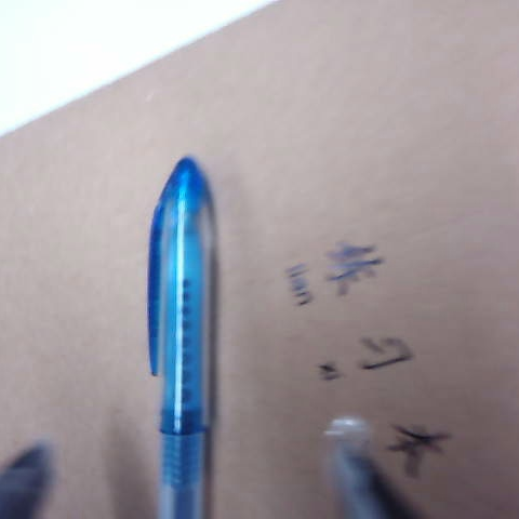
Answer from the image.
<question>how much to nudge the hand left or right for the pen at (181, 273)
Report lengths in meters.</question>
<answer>Left: 0.004 m</answer>
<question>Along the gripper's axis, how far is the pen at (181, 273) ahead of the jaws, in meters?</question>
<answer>Approximately 0.039 m</answer>
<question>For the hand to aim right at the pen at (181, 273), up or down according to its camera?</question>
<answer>Up</answer>
